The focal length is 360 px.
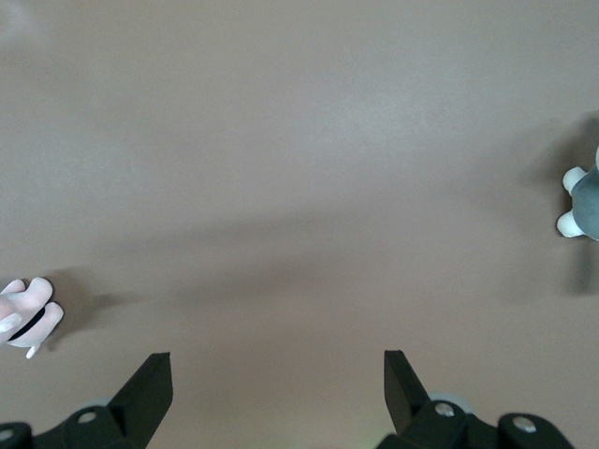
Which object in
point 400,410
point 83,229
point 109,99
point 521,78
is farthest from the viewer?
point 83,229

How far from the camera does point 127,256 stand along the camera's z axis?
65.3 cm

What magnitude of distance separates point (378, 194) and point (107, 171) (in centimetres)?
47.1

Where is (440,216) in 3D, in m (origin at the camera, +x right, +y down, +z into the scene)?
(0.232, -0.016, 0.605)

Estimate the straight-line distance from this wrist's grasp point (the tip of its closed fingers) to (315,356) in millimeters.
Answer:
531

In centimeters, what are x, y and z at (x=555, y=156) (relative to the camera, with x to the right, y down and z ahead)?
(40.7, -11.1, 57.5)

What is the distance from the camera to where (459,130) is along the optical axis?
0.58m

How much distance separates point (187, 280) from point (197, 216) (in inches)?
4.68

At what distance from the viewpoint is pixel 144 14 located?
58.3cm

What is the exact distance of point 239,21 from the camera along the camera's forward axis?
0.57 meters

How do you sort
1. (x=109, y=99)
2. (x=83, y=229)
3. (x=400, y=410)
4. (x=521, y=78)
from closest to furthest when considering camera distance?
(x=400, y=410)
(x=521, y=78)
(x=109, y=99)
(x=83, y=229)

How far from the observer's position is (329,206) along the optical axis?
614 mm

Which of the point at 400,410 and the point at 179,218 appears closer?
the point at 400,410

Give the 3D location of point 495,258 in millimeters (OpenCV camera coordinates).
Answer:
(328, 55, 610)

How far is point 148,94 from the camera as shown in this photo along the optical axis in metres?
0.60

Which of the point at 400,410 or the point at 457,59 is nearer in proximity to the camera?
the point at 400,410

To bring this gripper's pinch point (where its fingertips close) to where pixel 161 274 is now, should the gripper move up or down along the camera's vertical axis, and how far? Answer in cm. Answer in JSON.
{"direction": "down", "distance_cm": 2.8}

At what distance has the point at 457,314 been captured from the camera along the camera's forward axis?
24.84 inches

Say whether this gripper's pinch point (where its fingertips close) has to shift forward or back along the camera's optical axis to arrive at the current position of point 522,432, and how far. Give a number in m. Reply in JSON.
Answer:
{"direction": "back", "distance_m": 0.072}

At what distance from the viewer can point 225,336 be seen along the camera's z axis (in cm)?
66.6

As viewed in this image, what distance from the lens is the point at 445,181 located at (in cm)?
59.4

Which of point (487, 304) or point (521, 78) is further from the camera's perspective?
point (487, 304)

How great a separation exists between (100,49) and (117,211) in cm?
27.3

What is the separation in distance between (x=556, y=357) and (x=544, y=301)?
108 millimetres

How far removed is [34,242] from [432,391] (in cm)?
78.2

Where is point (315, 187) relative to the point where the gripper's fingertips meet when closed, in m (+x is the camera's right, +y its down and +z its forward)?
(0.034, -0.124, 0.446)

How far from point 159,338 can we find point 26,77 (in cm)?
51.0
